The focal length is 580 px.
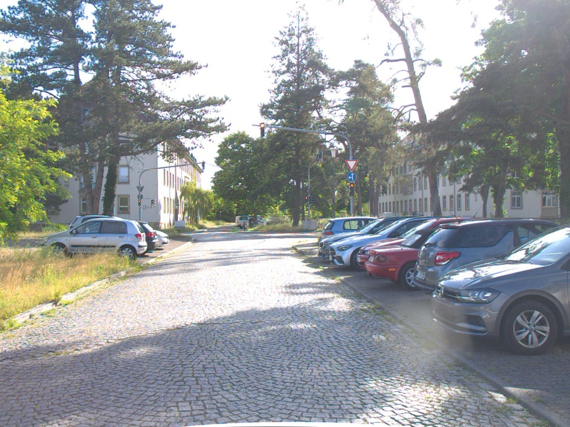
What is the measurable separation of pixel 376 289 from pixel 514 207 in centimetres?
6538

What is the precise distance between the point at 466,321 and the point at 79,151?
127ft

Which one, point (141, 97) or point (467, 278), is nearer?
point (467, 278)

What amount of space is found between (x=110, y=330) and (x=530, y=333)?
213 inches

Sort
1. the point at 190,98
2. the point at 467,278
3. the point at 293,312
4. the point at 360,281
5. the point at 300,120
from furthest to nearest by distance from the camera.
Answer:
the point at 300,120 > the point at 190,98 > the point at 360,281 > the point at 293,312 > the point at 467,278

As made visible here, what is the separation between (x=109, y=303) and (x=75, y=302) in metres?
0.91

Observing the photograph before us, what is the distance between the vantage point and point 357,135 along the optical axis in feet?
193

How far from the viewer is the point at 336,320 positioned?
872cm

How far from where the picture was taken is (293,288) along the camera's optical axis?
41.4ft

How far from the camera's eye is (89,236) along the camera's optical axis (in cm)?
2070

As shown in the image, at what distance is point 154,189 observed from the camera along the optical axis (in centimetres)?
6935

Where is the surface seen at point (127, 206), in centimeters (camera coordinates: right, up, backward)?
(-1915, 77, -6925)

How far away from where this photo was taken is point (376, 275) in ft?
41.7

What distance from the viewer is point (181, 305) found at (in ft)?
33.3

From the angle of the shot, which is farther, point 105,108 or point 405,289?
point 105,108

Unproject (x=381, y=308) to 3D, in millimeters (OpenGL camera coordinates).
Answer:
(1718, -1614, -10314)

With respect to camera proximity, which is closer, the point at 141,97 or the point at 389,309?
the point at 389,309

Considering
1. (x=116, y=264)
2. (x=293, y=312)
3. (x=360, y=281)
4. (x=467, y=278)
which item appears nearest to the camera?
(x=467, y=278)

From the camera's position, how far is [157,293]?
38.8 ft

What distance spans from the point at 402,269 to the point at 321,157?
153 feet

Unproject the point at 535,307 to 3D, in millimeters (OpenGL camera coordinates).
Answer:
(2837, -1014, -6607)

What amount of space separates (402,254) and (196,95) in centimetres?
3369

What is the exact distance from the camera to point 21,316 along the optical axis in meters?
9.18
